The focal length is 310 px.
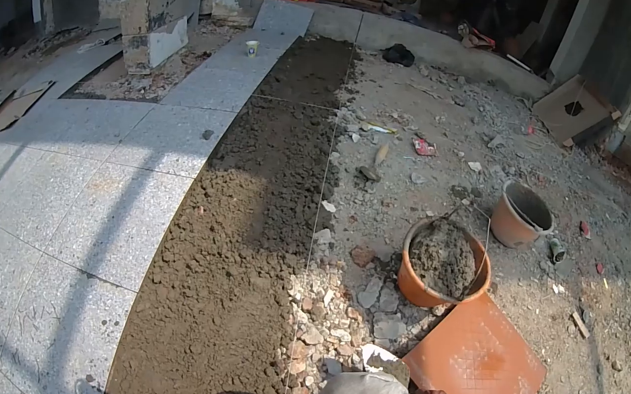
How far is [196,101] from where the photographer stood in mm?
1218

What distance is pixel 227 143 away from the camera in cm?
108.1

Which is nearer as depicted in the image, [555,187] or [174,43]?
[555,187]

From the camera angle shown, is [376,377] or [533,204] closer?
[376,377]

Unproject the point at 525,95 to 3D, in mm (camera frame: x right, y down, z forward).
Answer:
(1940, -1006, 2245)

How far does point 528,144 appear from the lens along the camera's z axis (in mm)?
1584

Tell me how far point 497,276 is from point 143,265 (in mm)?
1083

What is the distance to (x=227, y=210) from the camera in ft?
2.884

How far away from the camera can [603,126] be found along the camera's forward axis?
149.2cm

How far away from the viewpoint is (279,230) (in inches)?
32.97

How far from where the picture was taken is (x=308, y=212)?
2.959 ft

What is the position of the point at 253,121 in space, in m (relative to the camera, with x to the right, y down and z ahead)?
(-0.256, -0.311, 1.202)

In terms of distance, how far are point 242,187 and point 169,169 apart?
0.263 metres

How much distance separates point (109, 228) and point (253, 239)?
1.457 feet

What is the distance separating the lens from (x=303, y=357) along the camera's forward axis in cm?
62.0

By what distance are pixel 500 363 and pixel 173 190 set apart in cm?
108.1

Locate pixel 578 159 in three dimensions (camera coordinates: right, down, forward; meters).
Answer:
(2.017, -0.340, 1.693)

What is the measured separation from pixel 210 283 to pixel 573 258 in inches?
55.56

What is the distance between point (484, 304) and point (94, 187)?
1.308 meters

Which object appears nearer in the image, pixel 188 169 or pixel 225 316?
pixel 225 316

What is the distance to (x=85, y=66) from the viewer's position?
145.4 cm

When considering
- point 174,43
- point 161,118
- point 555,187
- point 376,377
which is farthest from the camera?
point 174,43

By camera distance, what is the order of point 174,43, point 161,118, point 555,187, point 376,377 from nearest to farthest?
point 376,377, point 161,118, point 555,187, point 174,43
